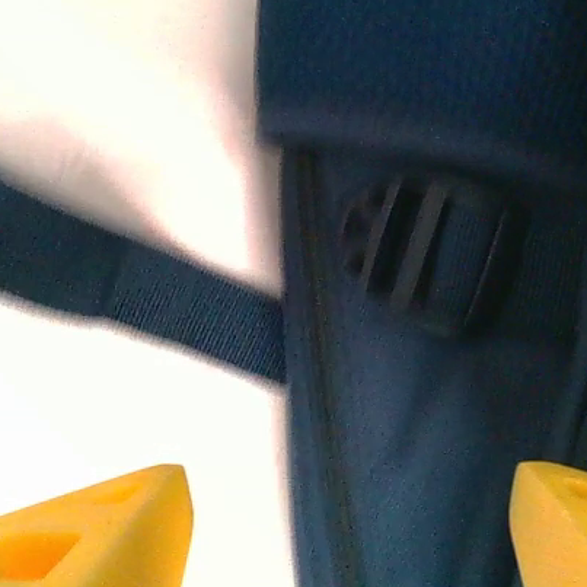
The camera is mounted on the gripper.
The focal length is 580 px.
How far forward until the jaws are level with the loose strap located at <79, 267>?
60 mm
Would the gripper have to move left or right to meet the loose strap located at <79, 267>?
Left
